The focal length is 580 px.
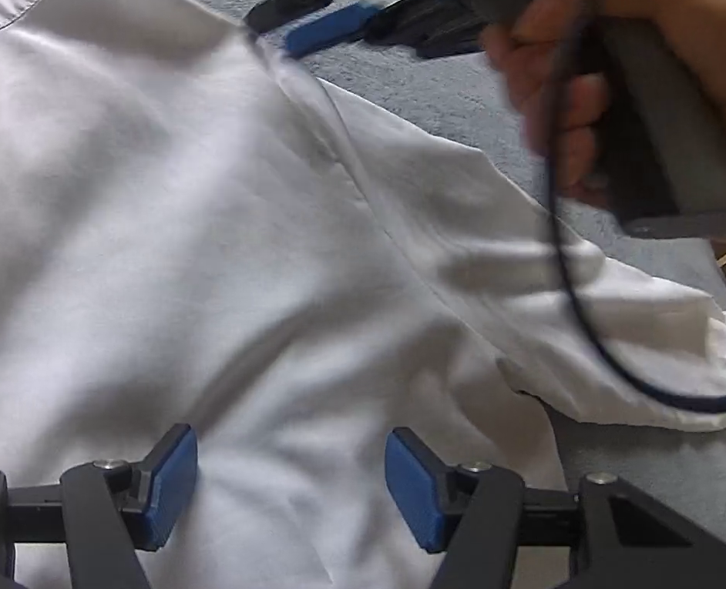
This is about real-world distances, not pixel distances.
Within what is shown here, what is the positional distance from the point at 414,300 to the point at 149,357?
0.104m

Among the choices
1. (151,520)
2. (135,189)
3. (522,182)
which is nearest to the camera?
(151,520)

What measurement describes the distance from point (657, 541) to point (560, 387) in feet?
0.593

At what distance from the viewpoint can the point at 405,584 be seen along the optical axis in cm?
16.1

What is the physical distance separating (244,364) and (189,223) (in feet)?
0.165

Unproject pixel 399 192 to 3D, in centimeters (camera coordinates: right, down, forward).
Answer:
(1.6, -4.4, 24.5)

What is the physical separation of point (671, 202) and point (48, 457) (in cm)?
18.1

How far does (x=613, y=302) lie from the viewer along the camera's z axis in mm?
309

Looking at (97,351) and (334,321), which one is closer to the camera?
(97,351)

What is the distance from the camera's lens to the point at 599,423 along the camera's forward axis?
0.877 feet

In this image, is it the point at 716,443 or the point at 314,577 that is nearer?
the point at 314,577

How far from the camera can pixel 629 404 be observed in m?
0.285

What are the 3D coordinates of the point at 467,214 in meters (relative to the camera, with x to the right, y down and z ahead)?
(0.049, -0.037, 0.264)

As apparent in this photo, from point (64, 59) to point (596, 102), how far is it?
18.1 cm

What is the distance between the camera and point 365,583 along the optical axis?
154mm

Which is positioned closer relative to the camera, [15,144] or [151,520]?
[151,520]

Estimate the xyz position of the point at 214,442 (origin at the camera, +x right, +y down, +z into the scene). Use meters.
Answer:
(-0.040, 0.041, 0.151)

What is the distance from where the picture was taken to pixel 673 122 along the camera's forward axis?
0.143 m

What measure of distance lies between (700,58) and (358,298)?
0.140 metres

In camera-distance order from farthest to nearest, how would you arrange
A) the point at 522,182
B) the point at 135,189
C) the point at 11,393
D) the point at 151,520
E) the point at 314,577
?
the point at 522,182 → the point at 135,189 → the point at 314,577 → the point at 11,393 → the point at 151,520

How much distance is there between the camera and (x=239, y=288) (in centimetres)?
17.8

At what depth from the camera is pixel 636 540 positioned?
0.080 meters

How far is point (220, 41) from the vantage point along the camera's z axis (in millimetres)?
230
